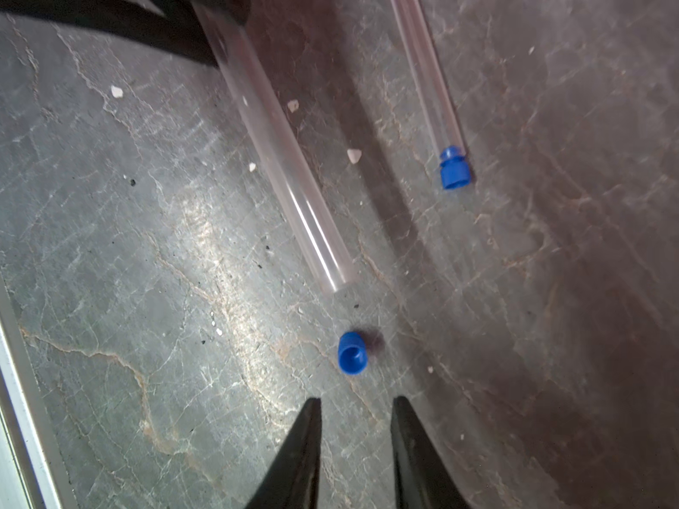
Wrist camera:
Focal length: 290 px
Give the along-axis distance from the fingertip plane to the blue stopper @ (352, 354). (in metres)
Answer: 0.061 metres.
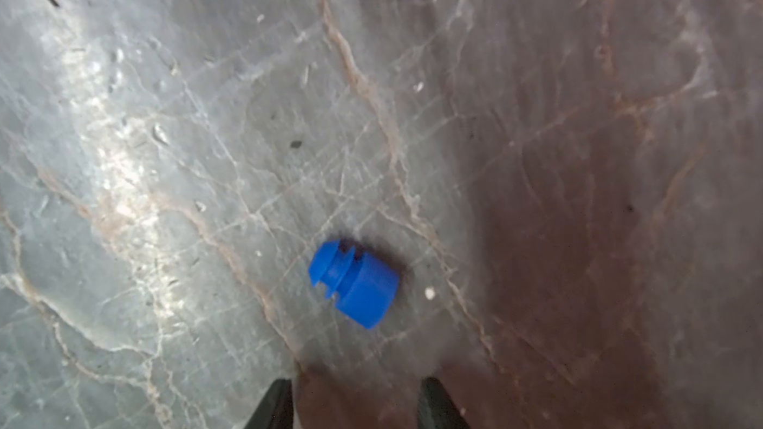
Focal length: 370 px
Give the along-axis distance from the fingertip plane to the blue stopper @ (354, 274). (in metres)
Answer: 0.009 metres.
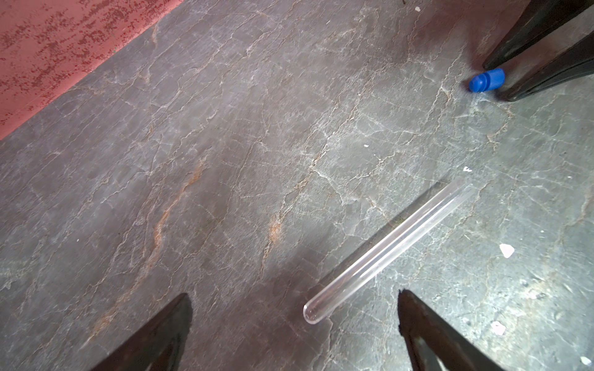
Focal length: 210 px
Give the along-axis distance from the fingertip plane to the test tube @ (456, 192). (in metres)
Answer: 0.077 metres.
